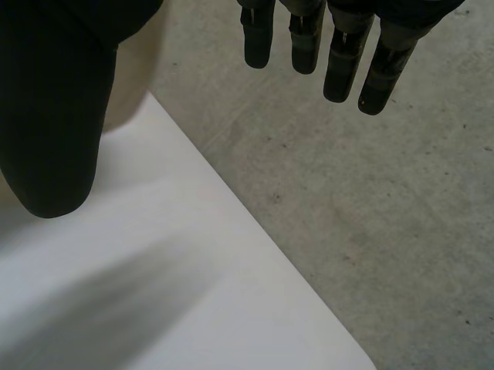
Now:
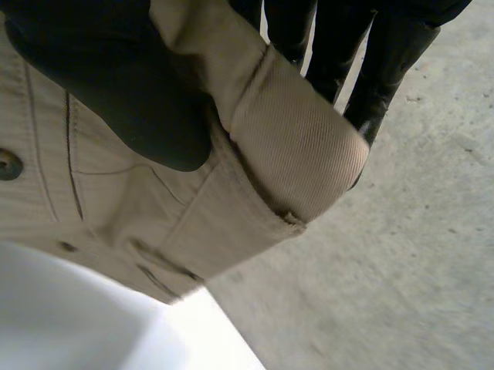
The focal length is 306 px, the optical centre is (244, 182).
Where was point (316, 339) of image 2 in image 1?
[349, 250]
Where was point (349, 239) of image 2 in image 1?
[384, 160]
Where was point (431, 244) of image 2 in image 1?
[465, 162]
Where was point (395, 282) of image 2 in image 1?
[426, 198]
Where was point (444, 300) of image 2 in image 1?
[473, 213]
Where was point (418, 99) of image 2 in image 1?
[467, 12]
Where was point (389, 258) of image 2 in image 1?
[422, 177]
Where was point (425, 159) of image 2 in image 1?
[468, 77]
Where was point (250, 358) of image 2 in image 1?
[289, 266]
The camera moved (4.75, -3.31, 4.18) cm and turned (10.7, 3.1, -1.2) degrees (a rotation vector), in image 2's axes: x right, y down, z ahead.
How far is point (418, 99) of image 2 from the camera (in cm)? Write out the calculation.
In image 1: (467, 12)
Lens distortion: small
Corrected for the turn = (467, 12) rotated by (-10.7, -3.1, 1.2) degrees = (430, 89)
Parallax in x = 430 − 418 = 12 px
Pixels from centre = 430 − 244 = 186 px
Depth = (focal length × move right − pixels from centre × move ahead) / parallax = (306 × 4.75 − 186 × 4.18) / 12 = (1453.5 − 777.48) / 12 = 676.02 / 12 = 56.3 cm
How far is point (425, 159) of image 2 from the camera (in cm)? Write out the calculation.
In image 1: (468, 77)
Lens distortion: small
Corrected for the turn = (468, 77) rotated by (-10.7, -3.1, 1.2) degrees = (436, 144)
Parallax in y = 144 − 159 = -15 px
Pixels from centre = 144 − 182 = -38 px
Depth = (focal length × move down − pixels from centre × move ahead) / parallax = (306 × (-3.31) − (-38) × 4.18) / (-15) = (-1012.86 − (-158.84)) / (-15) = -854.02 / (-15) = 56.9 cm
